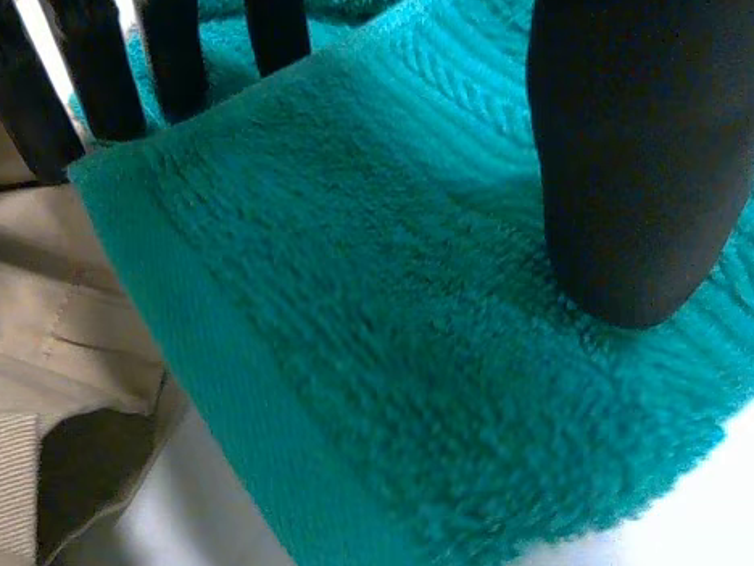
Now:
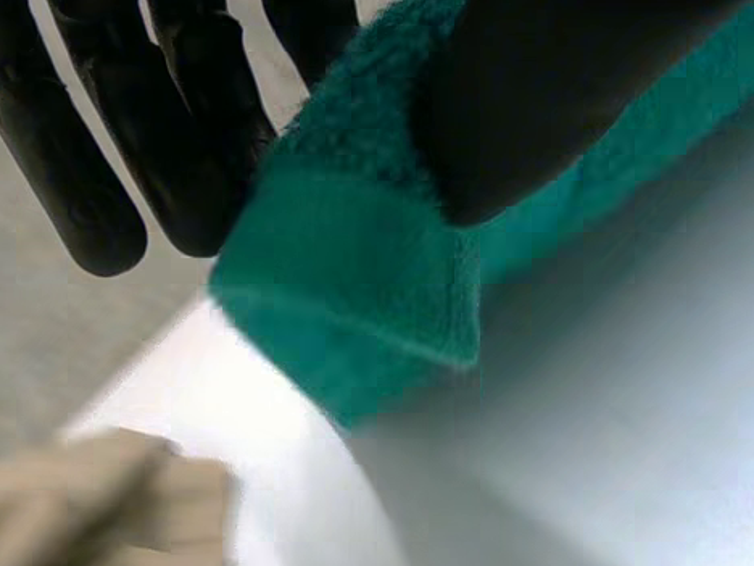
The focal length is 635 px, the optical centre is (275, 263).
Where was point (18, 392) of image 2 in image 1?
out of view
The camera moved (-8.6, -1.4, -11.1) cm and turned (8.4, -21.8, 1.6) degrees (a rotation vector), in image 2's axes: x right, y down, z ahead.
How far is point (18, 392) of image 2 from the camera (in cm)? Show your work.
Match in image 1: out of view, so can't triangulate
Depth ≈ 66.9 cm
